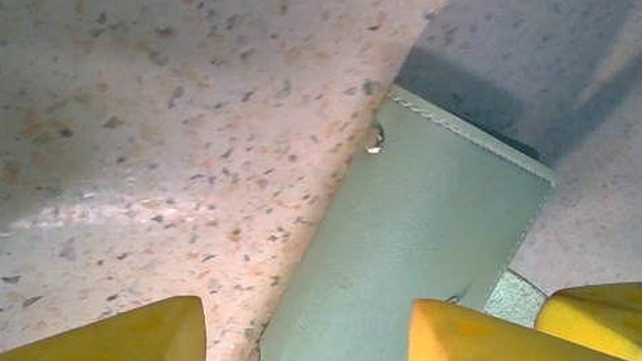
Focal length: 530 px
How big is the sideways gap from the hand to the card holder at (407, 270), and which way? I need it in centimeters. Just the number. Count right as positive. +2.8
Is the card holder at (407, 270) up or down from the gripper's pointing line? down
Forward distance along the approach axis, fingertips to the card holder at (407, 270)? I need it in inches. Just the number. 1.8
